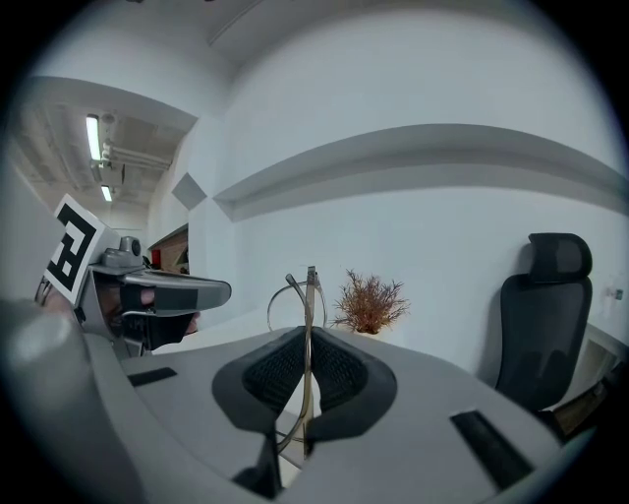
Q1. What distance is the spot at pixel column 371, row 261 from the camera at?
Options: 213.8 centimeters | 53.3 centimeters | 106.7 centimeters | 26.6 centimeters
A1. 53.3 centimeters

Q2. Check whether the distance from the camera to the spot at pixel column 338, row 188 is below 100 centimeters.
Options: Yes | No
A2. Yes

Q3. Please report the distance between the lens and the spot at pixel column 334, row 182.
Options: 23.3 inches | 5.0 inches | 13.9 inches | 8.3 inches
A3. 23.3 inches

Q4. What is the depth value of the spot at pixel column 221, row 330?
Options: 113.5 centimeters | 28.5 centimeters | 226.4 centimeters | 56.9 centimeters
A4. 56.9 centimeters

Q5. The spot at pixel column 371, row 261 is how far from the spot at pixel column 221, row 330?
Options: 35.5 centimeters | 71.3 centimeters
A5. 71.3 centimeters

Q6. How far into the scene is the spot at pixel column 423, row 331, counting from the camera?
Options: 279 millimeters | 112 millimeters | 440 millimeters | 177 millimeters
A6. 440 millimeters

